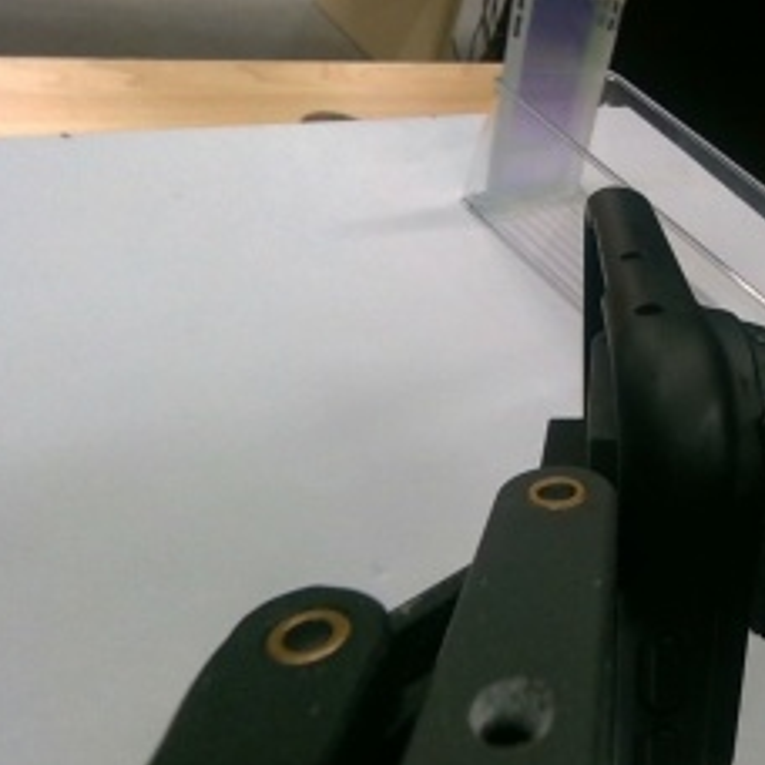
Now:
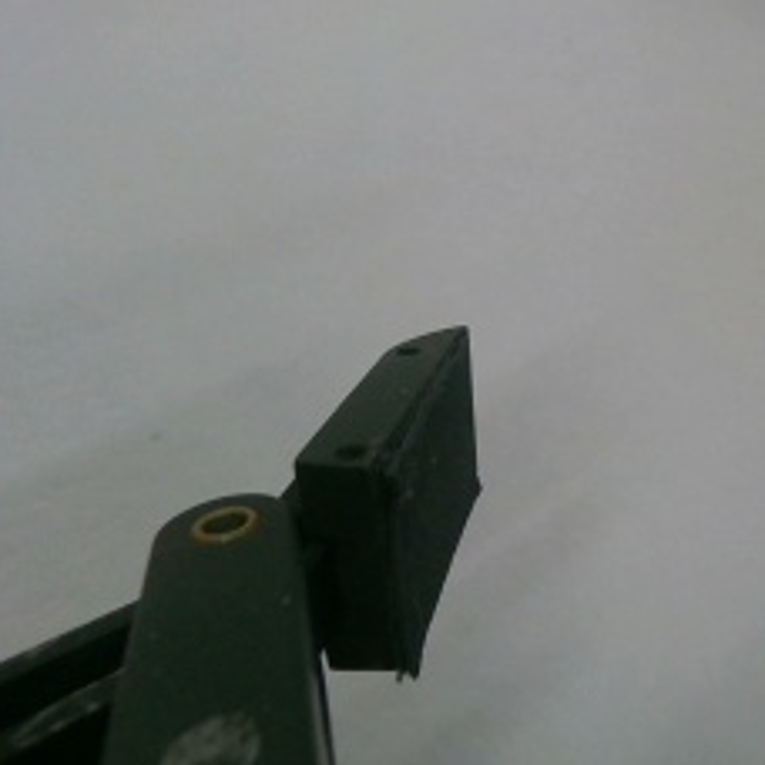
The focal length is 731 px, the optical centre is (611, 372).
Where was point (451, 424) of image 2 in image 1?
on the gripper
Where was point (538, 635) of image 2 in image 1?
out of view
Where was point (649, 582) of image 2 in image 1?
out of view
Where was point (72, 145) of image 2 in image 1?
out of view
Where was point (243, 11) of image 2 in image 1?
out of view
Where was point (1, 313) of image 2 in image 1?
out of view
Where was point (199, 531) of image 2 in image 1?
on the gripper
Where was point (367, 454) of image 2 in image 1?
on the gripper
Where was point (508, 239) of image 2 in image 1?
out of view
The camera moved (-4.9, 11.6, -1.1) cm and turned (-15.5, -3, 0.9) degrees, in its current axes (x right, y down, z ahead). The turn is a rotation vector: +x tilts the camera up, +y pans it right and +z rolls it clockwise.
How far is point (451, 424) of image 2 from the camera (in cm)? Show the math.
In image 1: it moves with the camera, so can't triangulate
Estimated depth: about 9.3 cm
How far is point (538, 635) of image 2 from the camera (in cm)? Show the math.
In image 1: out of view, so can't triangulate
Estimated depth: about 15.2 cm
